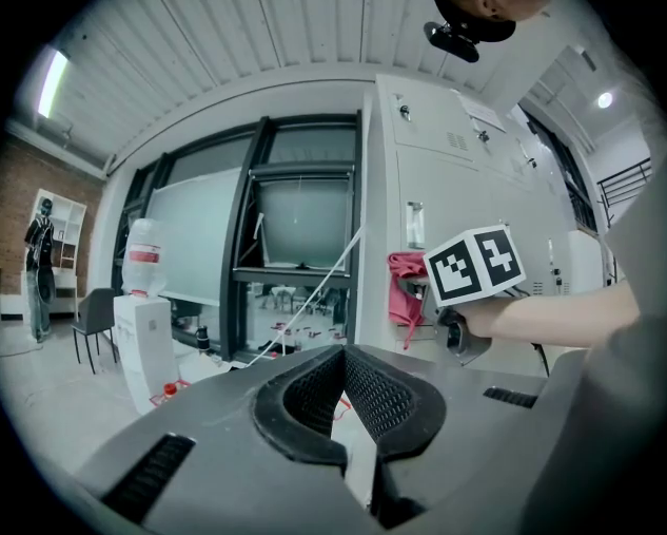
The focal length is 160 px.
Input: Which one's nearer, point [372, 385] or the locker at [462, 187]?
Output: Point [372, 385].
Input: Is point [233, 227] more distant from the camera than 19 inches?
Output: Yes.
Input: how far away is point [210, 191] from the camera in this shot
Answer in inches. Write numbers in words.
Output: Forty-eight inches.
Input: What's the distance to point [210, 355] from the camera position? Answer in inches. Write numbers in words.
Output: Forty inches.
Input: Please compare point [383, 393] and point [262, 331] and say which is nearer to the camera.
Output: Point [383, 393].
Input: How far back from the lens is point [430, 365]? Answer in inches. Write numbers in words.
Output: Three inches.
Input: Checking: how far is point [430, 365] from the locker at [462, 187]? Answer in inches. Write numbers in words.
Output: Eighteen inches.
Input: Not the pixel distance, the real one: how far is point [210, 355] from point [372, 385]? Answer in inches. Write numbers in words.
Output: Sixty inches.
